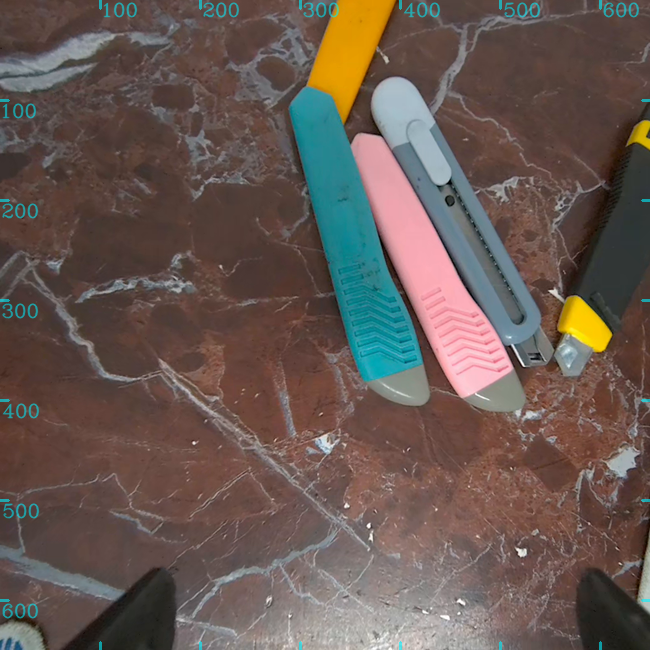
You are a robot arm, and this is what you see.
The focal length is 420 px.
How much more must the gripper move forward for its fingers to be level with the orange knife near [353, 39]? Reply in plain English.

About 20.4 centimetres, forward only.

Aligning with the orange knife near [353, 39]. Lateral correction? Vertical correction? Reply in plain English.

Go 1.4 centimetres to the left and 12.9 centimetres up.

